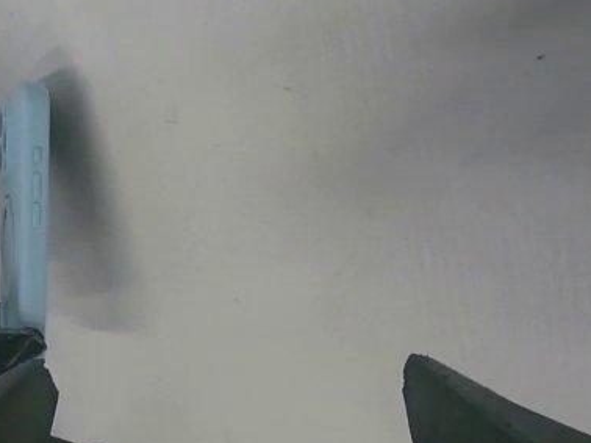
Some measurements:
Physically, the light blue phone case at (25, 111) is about eleven centimetres in length.
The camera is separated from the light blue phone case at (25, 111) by twenty-eight centimetres.
